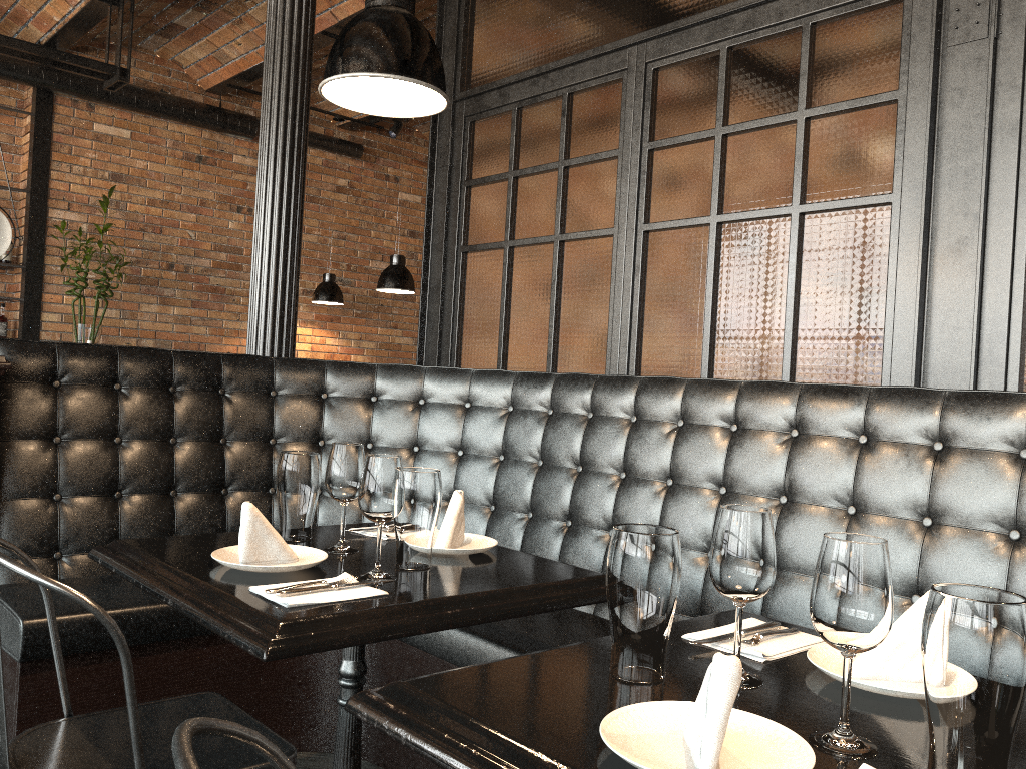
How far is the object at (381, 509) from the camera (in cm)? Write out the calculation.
Edges: (381, 454), (369, 579)
Actual size ≈ 24.9 cm
Size in the image = sqrt((381 - 369)^2 + (579 - 454)^2) = 126 px
Focal length ≈ 890 px
Distance = focal length * actual size / size in the image = 890 * 24.9 / 126 = 175.9 cm
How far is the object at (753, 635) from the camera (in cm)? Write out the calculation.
Edges: (682, 636), (822, 641)
Actual size ≈ 23.0 cm
Size in the image = sqrt((822 - 682)^2 + (641 - 636)^2) = 140 px
Distance = focal length * actual size / size in the image = 890 * 23.0 / 140 = 146.2 cm
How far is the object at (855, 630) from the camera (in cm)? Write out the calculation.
Edges: (850, 532), (850, 757)
Actual size ≈ 26.3 cm
Size in the image = 757 - 532 = 225 px
Distance = focal length * actual size / size in the image = 890 * 26.3 / 225 = 104.0 cm
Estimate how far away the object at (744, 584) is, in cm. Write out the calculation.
Edges: (741, 504), (741, 688)
Actual size ≈ 26.2 cm
Size in the image = 688 - 504 = 184 px
Distance = focal length * actual size / size in the image = 890 * 26.2 / 184 = 126.7 cm
